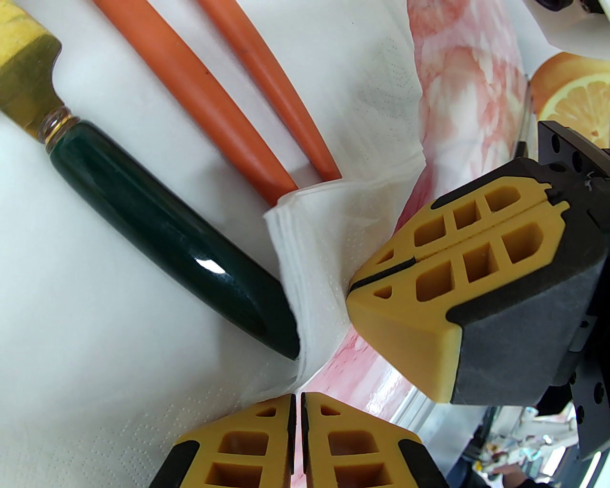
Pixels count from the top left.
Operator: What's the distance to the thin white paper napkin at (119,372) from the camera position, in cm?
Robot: 5.6
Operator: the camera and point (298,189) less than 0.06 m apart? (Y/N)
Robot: N
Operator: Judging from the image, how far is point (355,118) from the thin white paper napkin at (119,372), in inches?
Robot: 3.6
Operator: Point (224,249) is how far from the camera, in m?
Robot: 0.063
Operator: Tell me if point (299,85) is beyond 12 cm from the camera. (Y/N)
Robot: N
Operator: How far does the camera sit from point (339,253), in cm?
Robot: 8.5
